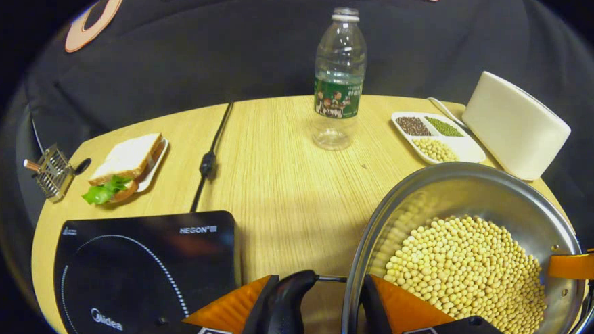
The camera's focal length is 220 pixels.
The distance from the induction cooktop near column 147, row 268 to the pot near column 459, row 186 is 294 millimeters.
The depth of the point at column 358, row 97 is 266 millimeters.
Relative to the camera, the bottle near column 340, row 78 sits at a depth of 240 millimeters.
